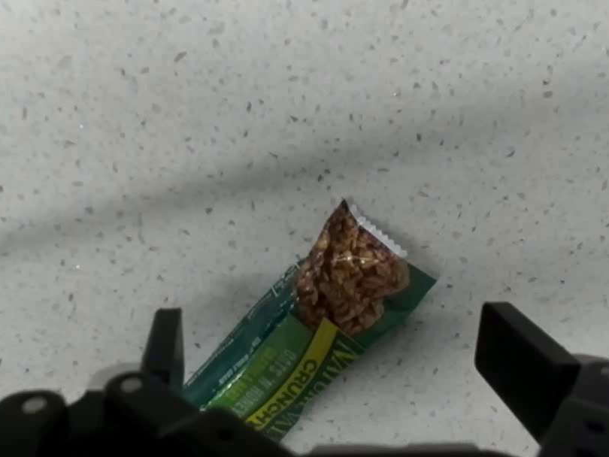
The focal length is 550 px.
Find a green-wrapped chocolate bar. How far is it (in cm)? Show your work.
Pixel: (346, 294)
Endpoints: (263, 296), (346, 366)
Span in pixels = sqrt((346 - 263)**2 + (366 - 296)**2) = 109 px
Actual span ~ 4.0 cm
Depth = focal length * actual span / span in pixels = 550 * 4.0 / 109 = 20.2 cm
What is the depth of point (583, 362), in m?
0.119
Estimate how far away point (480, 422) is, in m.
0.244
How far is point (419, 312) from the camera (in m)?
0.224
